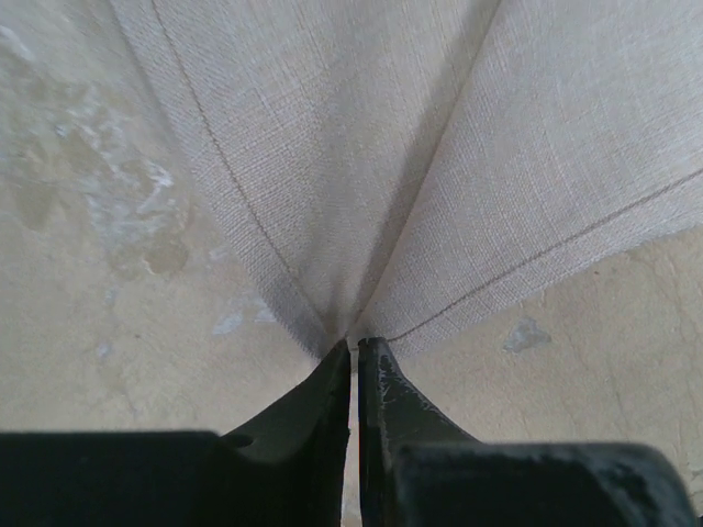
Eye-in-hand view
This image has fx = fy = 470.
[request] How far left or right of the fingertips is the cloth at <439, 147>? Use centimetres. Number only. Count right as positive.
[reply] +2.2
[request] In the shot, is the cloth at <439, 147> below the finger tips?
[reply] no
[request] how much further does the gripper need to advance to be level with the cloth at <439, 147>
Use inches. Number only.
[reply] 1.3
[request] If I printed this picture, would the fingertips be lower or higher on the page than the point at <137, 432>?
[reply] higher
